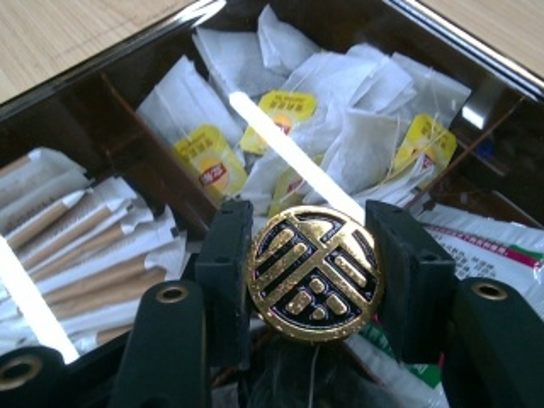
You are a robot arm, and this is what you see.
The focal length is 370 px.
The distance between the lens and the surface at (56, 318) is 4.7 inches.
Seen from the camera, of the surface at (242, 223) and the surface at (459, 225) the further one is the surface at (459, 225).
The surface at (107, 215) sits 5.8 inches from the camera.
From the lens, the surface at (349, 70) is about 6.2 inches away.
